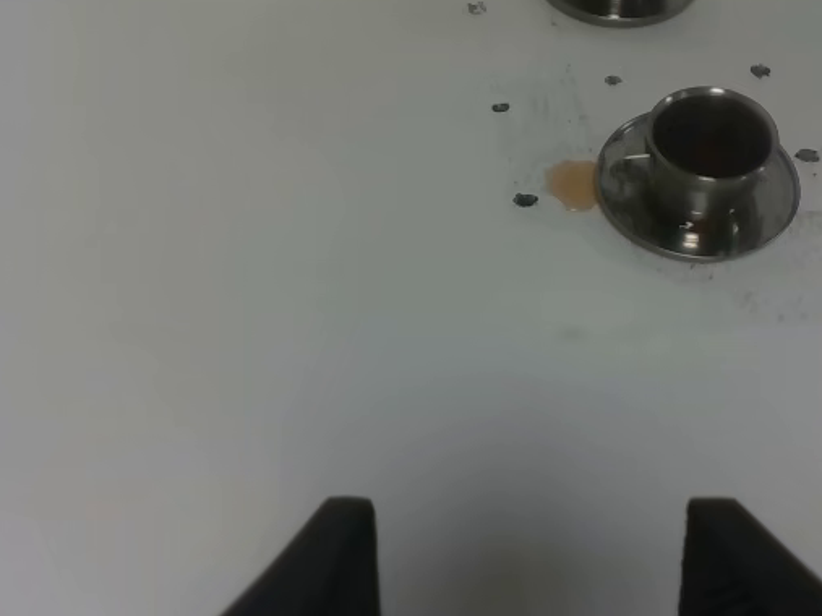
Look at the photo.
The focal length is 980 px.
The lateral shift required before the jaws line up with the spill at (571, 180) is 1.1 in right.
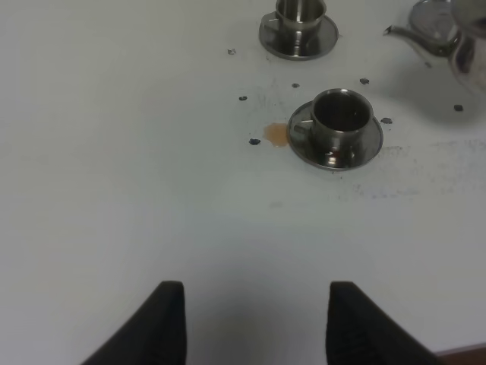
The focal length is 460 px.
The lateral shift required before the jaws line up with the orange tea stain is 1.1 in right.
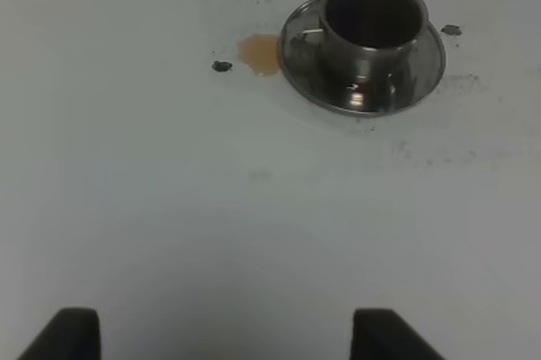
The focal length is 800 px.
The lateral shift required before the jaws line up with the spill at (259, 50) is 1.1 in right.
